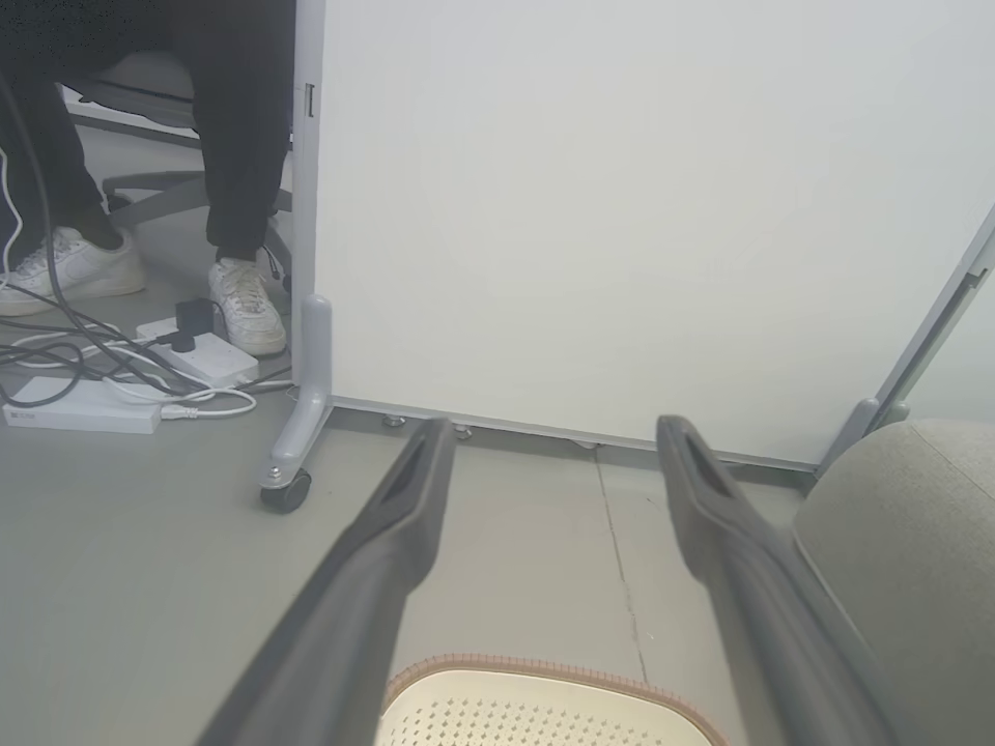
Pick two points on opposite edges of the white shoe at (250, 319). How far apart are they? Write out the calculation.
Actual size: about 20.4 cm
Edges: (224, 258), (266, 355)
Size in pixels = sqrt((266 - 224)^2 + (355 - 258)^2) = 106 px
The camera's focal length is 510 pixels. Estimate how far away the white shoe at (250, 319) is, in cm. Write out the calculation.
Depth = focal length * actual size / size in pixels = 510 * 20.4 / 106 = 98.2 cm
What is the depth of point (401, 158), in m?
0.598
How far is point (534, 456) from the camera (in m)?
0.858
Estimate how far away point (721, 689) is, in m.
0.571
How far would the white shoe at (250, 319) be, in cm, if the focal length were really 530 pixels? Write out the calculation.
Depth = focal length * actual size / size in pixels = 530 * 20.4 / 106 = 102.0 cm
